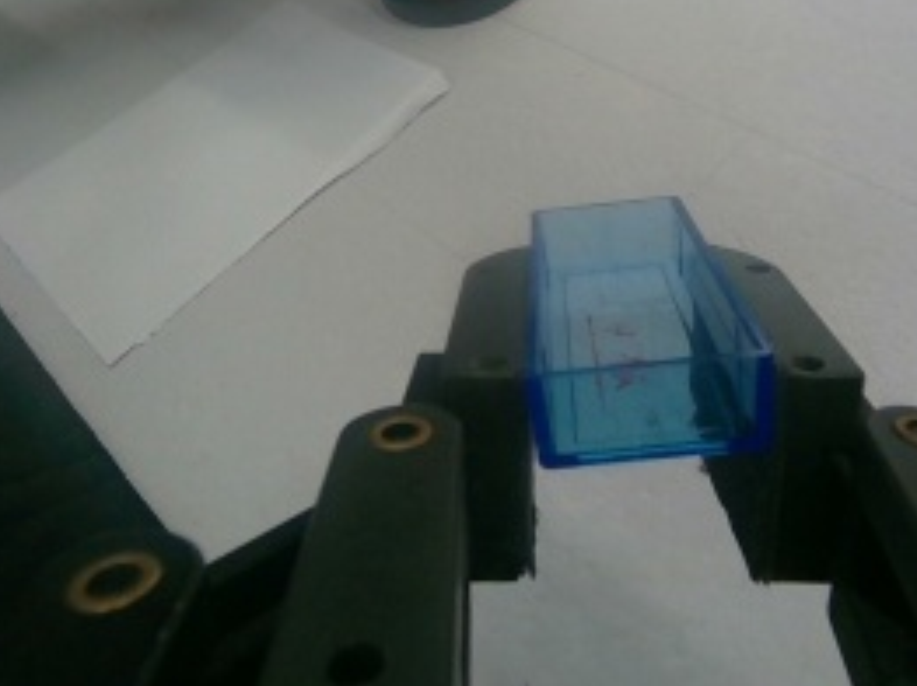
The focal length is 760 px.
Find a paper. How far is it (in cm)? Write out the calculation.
Position in the image: (131, 222)
Endpoints: (46, 288), (353, 37)
Apparent span = √((353 - 46)² + (288 - 37)²) = 397 px
True span ≈ 14.4 cm
Distance from the camera = focal length · true span / apparent span = 760 · 14.4 / 397 = 27.6 cm
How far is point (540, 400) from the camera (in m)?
0.077
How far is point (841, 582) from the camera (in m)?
0.075
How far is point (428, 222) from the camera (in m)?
0.244
